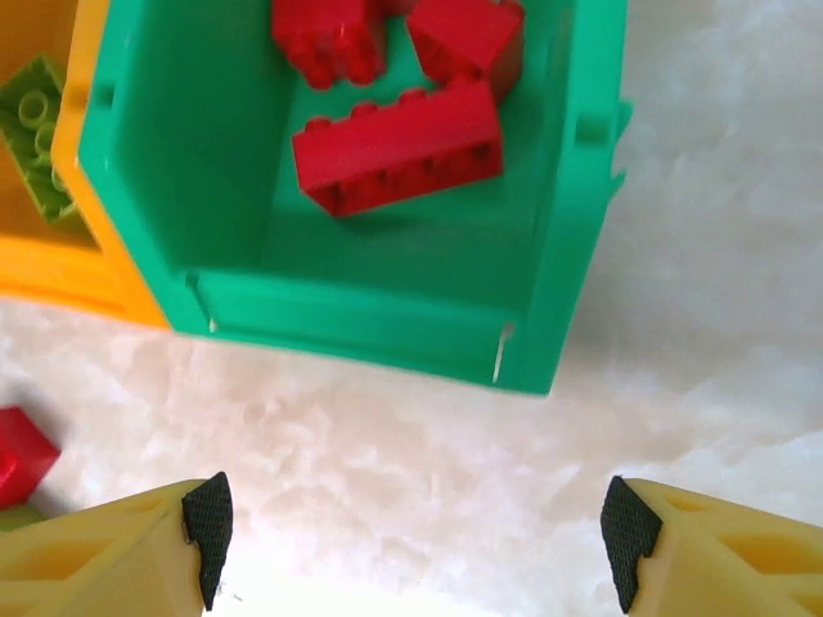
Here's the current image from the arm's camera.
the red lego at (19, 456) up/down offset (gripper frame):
2.5 in down
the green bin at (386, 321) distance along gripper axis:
2.2 in
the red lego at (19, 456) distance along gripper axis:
3.3 in
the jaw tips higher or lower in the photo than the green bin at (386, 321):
lower
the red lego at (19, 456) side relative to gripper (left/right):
left
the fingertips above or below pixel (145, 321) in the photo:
below
